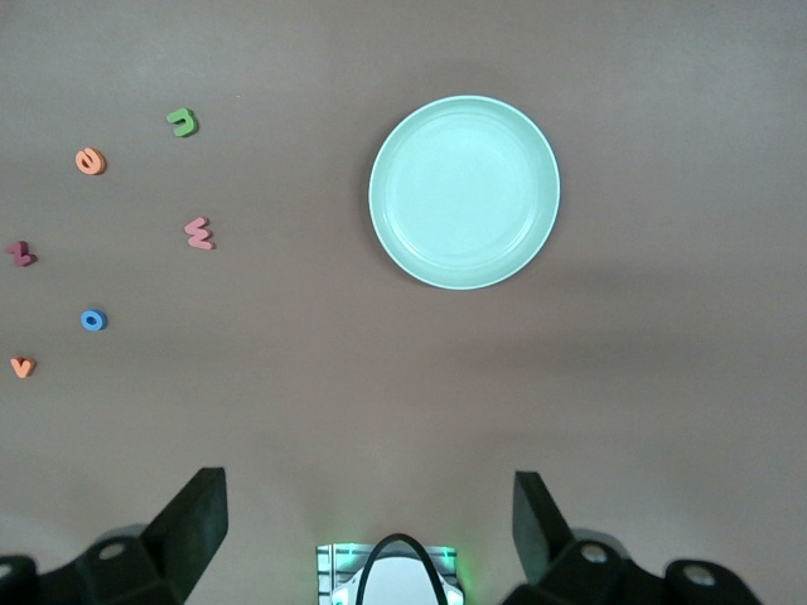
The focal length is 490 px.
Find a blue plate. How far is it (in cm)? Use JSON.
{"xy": [463, 182], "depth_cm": 52.3}
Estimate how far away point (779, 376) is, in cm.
59.7
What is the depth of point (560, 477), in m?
0.641
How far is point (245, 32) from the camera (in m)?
0.482
